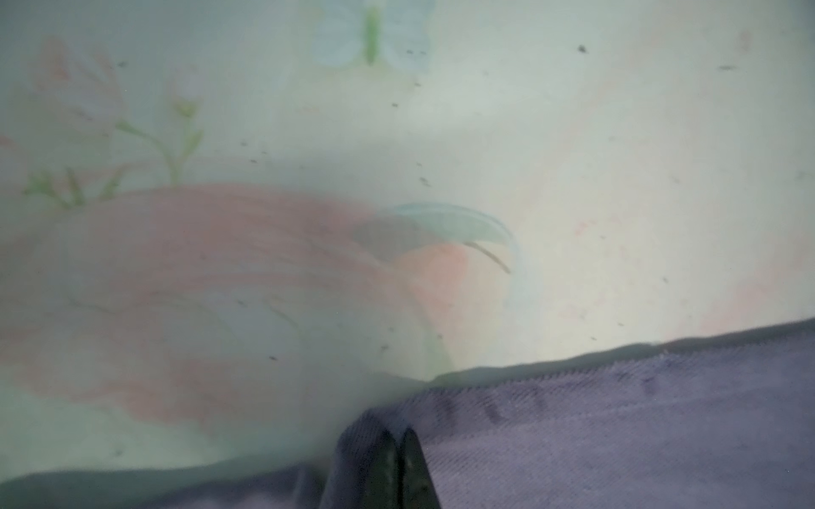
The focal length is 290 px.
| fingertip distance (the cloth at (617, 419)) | 3.0 inches |
